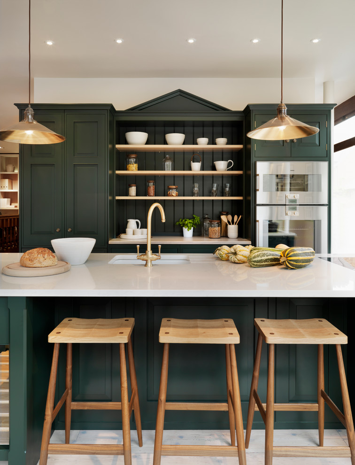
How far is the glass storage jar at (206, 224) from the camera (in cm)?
402.0
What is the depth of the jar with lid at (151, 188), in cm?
396.7
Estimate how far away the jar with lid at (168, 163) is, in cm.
391.0
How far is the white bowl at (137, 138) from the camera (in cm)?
379.9
